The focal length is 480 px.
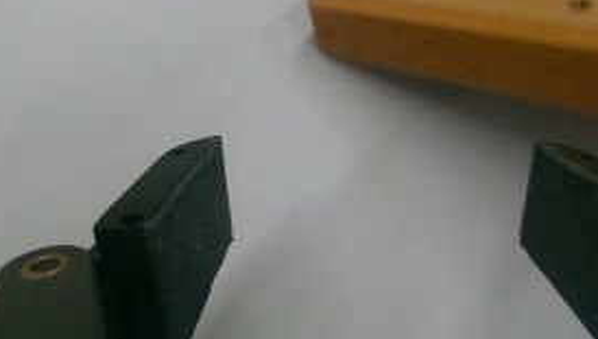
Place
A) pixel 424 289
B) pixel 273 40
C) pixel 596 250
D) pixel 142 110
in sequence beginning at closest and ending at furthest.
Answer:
pixel 596 250 < pixel 424 289 < pixel 142 110 < pixel 273 40

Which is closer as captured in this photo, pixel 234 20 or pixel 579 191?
pixel 579 191

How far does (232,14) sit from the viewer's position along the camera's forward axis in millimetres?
183

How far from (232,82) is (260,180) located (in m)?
0.040

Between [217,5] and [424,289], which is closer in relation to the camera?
[424,289]

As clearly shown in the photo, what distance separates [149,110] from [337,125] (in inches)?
2.40

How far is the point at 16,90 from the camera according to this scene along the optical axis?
0.156m

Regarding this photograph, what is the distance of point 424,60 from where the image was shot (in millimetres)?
155

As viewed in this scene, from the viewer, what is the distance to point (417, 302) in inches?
5.24

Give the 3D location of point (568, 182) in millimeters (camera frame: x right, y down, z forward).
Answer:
(51, 2, 85)

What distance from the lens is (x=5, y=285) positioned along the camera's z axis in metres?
0.068

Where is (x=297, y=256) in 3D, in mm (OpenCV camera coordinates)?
(0, 25, 137)

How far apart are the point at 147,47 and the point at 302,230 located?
3.37 inches

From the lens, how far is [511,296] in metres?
0.137

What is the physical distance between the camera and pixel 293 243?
0.139m

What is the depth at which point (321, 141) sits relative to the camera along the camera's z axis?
158 millimetres

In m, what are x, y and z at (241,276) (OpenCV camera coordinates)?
(-0.016, 0.030, 0.133)

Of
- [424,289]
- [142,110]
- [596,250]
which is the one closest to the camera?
[596,250]

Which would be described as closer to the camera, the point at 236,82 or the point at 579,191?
the point at 579,191

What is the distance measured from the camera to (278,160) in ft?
0.502

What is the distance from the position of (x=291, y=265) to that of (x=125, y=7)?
0.113 metres

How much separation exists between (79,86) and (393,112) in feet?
0.342

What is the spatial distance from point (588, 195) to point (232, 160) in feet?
0.334
